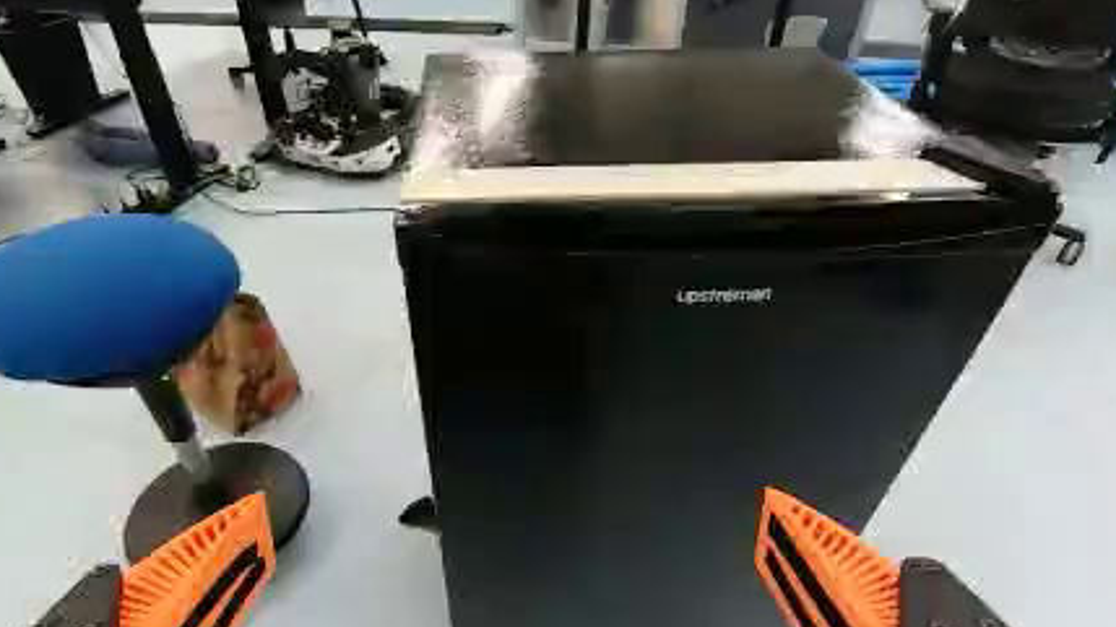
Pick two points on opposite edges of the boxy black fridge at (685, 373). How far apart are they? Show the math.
True span ≈ 44.5 cm
Edges: (417, 383), (965, 364)
Apparent span = √((965 − 417)² + (383 − 364)²) = 548 px
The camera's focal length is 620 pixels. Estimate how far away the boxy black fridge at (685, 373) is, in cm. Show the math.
Depth = focal length × true span ÷ apparent span = 620 × 44.5 ÷ 548 = 50.3 cm
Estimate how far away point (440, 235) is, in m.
0.41
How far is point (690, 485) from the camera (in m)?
0.59
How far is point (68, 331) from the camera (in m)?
0.69
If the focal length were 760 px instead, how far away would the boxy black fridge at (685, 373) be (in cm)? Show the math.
Depth = focal length × true span ÷ apparent span = 760 × 44.5 ÷ 548 = 61.7 cm
